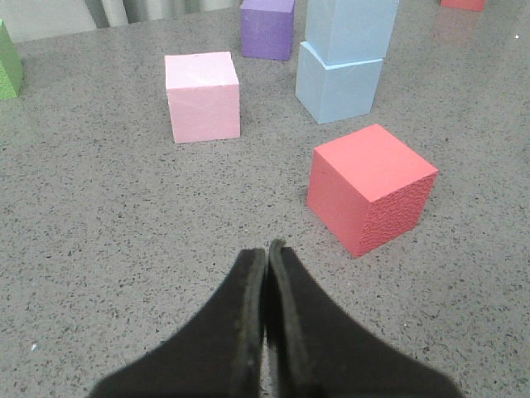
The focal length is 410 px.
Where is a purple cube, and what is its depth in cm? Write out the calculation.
Pixel: (267, 20)
Edges: (241, 30), (293, 30)
Span in the image = 293 − 241 = 52 px
Actual span ≈ 6.2 cm
Distance from the camera = focal length × actual span ÷ span in the image = 410 × 6.2 ÷ 52 = 48.9 cm
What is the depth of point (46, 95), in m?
0.44
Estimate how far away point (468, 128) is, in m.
0.41
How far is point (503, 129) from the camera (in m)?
0.41
